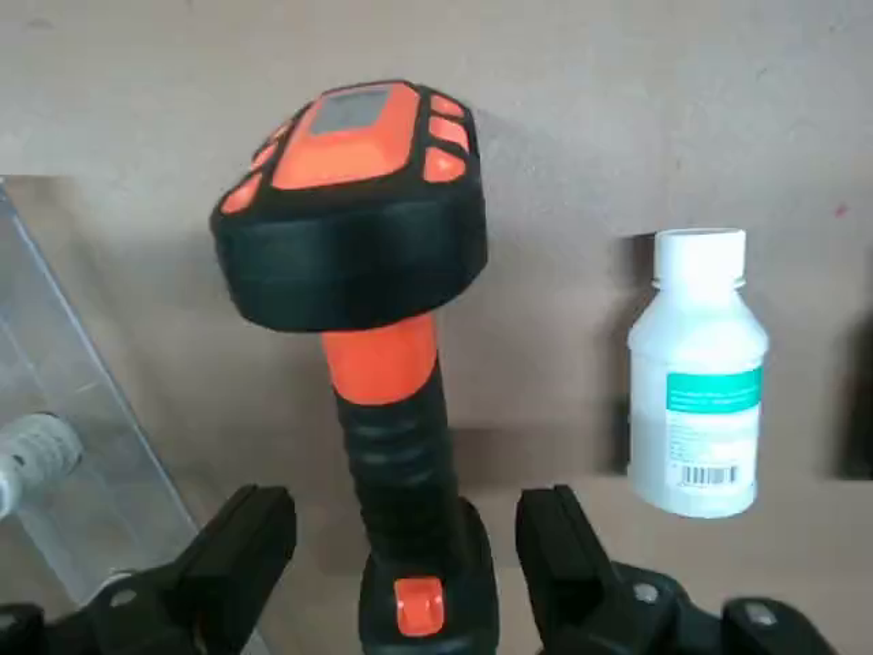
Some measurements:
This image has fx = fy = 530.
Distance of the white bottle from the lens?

The range from the camera to the white bottle is 17.7 centimetres.

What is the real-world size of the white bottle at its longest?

A ruler laid along the white bottle would read about 10.0 centimetres.

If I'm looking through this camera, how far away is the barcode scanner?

As far as I can tell, the barcode scanner is 13.3 centimetres from the camera.

